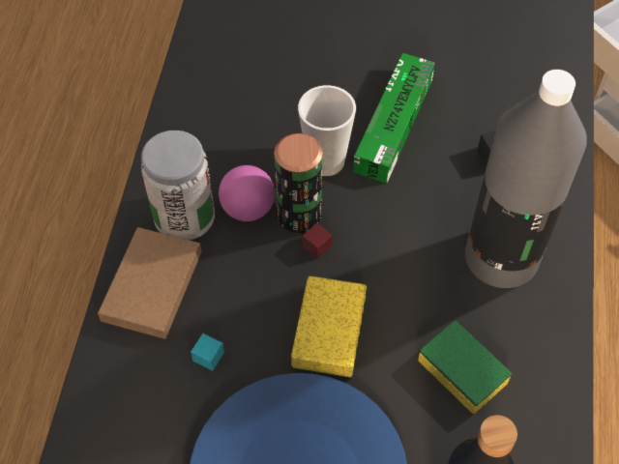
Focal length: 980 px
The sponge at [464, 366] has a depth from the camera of 105cm.
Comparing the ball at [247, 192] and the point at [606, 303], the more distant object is the point at [606, 303].
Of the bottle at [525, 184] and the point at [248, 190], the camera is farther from the point at [248, 190].
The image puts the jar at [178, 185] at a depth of 107cm.
